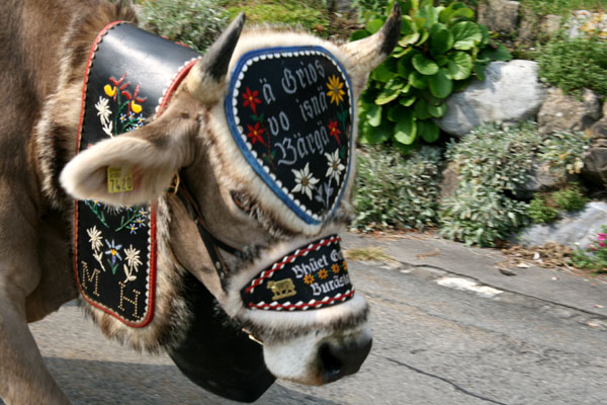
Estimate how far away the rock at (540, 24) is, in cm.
633.4
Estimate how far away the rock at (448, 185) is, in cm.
593.0
